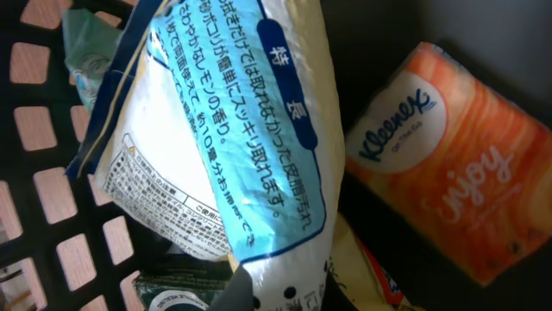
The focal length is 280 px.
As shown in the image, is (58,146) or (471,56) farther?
(58,146)

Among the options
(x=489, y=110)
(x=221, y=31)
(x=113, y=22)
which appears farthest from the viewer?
(x=113, y=22)

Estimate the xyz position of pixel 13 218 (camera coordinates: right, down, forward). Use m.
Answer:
(-0.111, 0.026, 0.117)

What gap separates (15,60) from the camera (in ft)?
0.37

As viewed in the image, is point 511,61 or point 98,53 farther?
point 98,53

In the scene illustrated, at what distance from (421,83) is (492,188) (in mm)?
40

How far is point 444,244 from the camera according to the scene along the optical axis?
97 millimetres

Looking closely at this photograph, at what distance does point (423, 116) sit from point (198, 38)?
73mm

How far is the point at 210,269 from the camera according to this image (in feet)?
0.47

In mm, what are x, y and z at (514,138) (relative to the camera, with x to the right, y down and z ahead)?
(71, -5, 83)

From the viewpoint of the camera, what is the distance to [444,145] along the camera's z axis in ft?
0.29

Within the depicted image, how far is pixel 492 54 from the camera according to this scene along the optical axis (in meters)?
0.10

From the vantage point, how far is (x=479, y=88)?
86 mm

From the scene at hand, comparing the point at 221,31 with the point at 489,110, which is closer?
the point at 221,31

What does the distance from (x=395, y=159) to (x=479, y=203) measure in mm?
29

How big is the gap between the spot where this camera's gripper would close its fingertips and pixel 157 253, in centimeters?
10.6

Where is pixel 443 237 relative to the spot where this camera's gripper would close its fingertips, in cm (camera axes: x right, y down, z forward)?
(5.8, -0.6, 0.1)

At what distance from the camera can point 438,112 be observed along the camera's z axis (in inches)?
3.52

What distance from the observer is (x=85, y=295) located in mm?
138

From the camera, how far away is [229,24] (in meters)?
0.06

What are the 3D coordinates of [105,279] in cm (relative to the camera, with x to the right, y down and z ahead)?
(-9.1, 6.5, 14.7)

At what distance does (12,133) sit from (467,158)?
17.5 centimetres

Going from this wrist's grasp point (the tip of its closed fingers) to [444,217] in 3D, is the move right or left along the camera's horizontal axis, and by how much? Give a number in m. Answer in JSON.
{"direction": "right", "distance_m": 0.057}

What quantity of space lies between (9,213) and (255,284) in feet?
0.39

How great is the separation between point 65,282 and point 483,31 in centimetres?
20.8

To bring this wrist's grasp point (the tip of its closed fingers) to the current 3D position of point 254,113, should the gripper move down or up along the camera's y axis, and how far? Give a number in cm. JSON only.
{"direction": "up", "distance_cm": 4.3}

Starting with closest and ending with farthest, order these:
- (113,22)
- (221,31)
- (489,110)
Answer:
1. (221,31)
2. (489,110)
3. (113,22)
